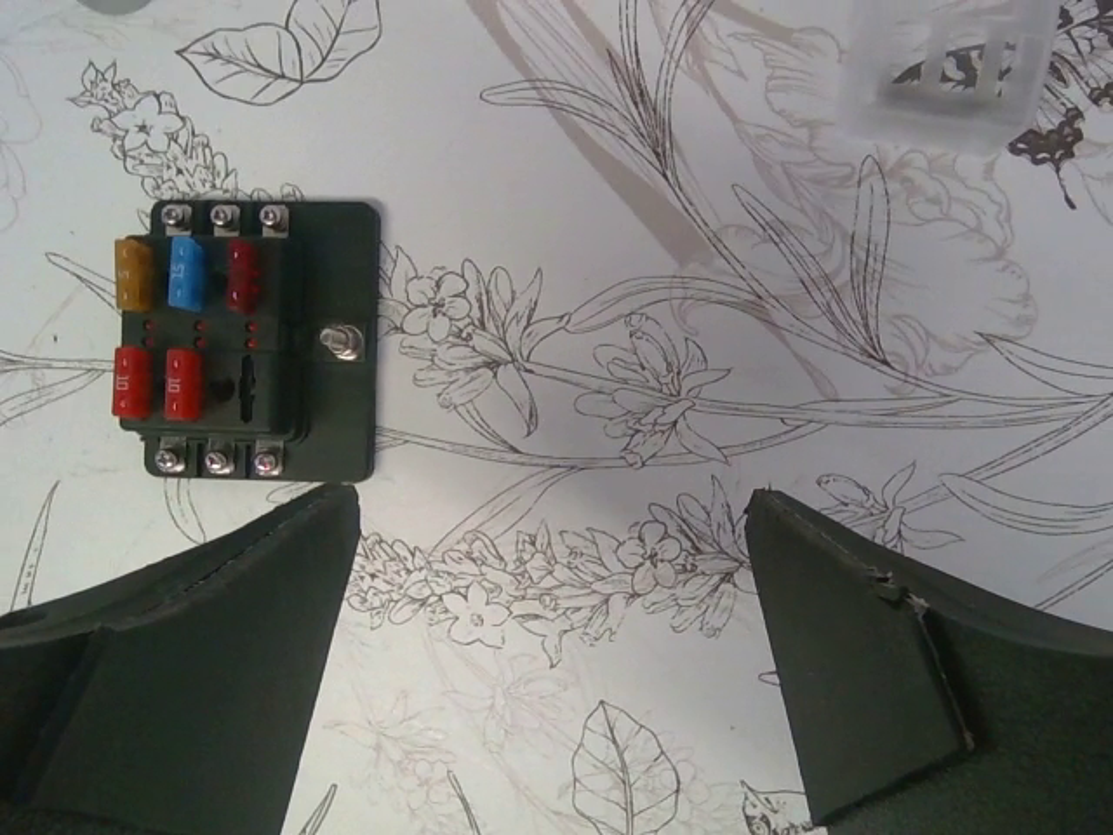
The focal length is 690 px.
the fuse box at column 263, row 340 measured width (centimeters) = 7.2
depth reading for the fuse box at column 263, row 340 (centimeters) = 19.2
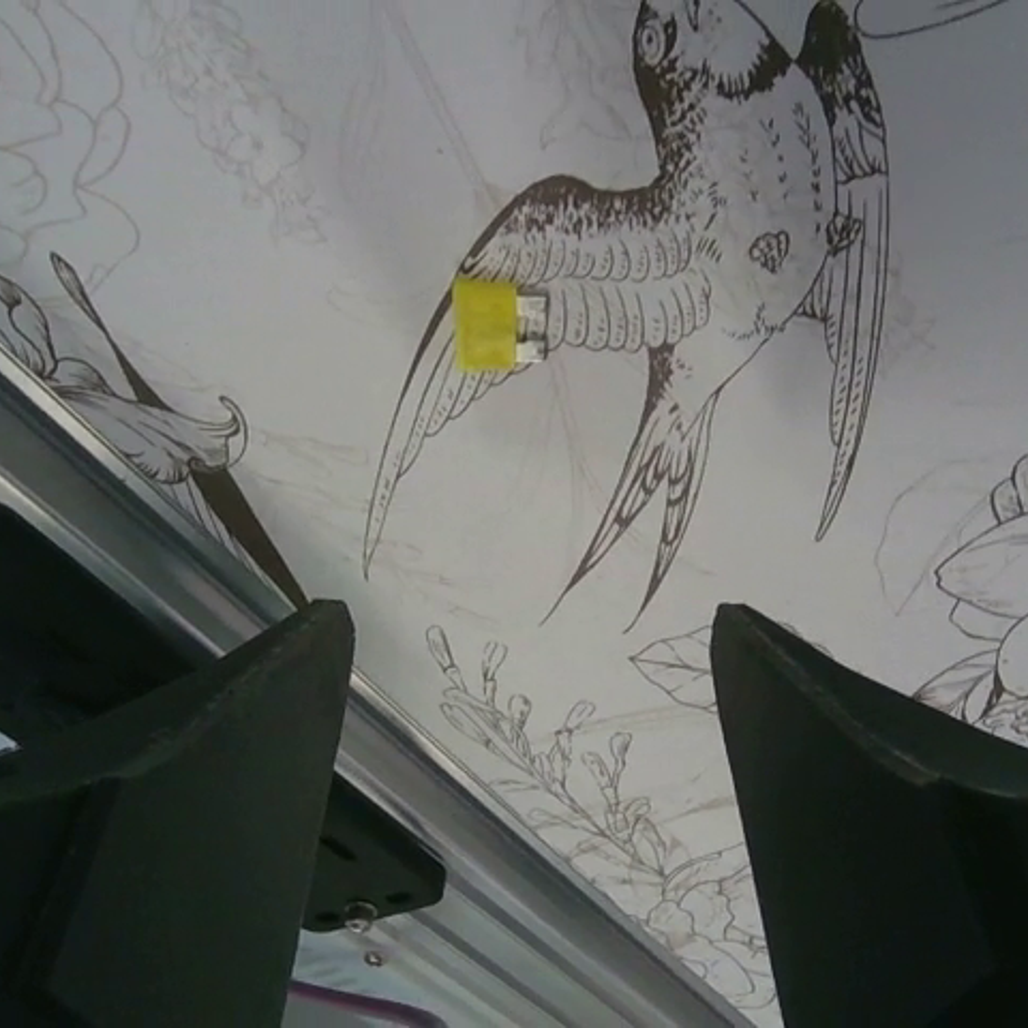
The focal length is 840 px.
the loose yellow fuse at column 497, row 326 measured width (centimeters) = 1.9
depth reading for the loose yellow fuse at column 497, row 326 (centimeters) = 16.7
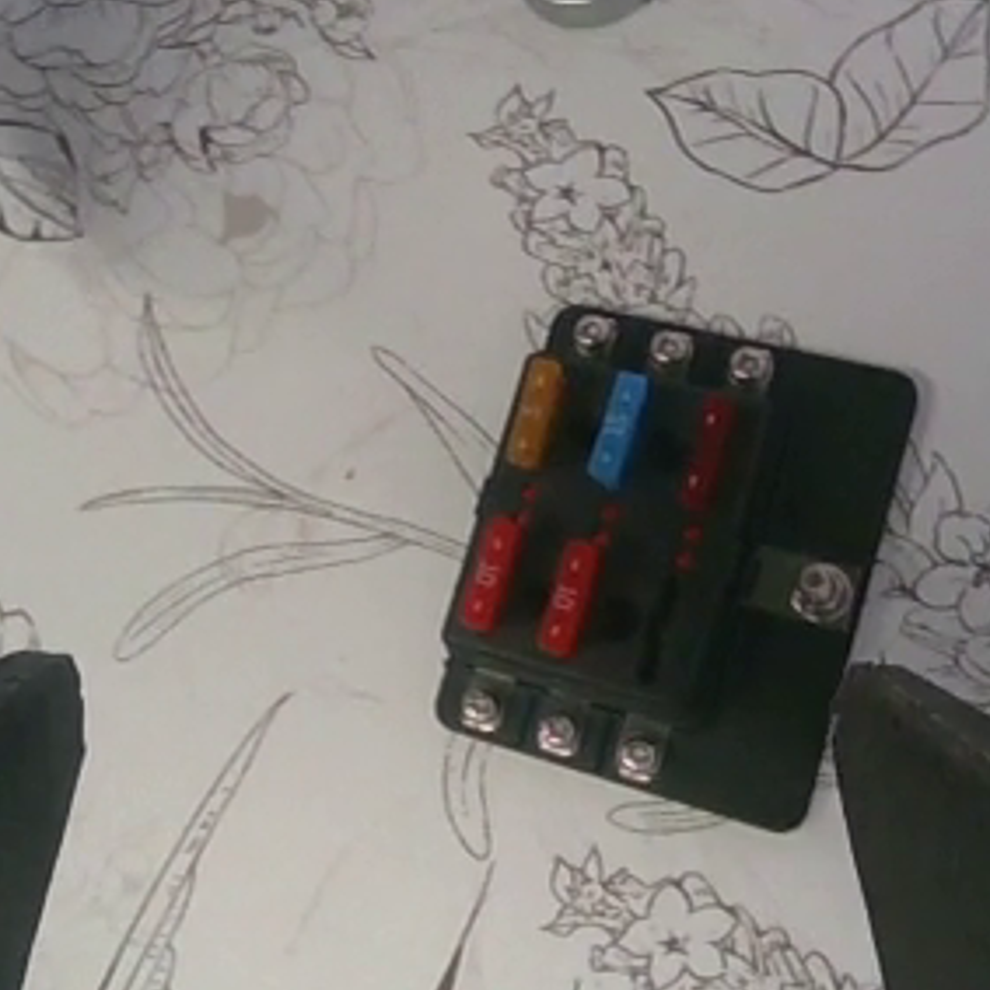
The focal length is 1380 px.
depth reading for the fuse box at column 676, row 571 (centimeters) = 23.7
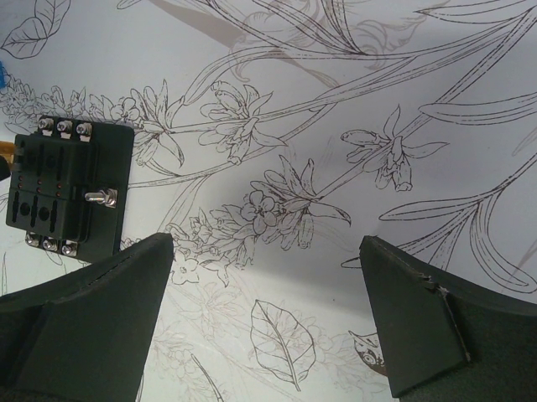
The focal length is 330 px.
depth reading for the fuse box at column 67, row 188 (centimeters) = 18.5
